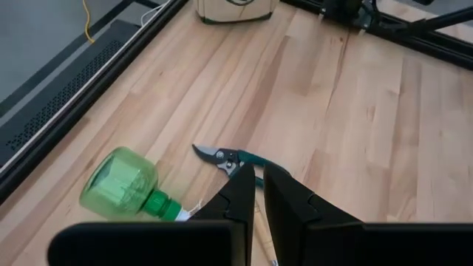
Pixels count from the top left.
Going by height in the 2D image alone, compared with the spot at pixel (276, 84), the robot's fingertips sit lower.
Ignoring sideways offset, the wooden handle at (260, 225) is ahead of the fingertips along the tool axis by 19 cm.
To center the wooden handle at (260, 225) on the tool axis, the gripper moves 2 cm right and 19 cm down.
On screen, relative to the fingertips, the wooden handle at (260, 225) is lower.
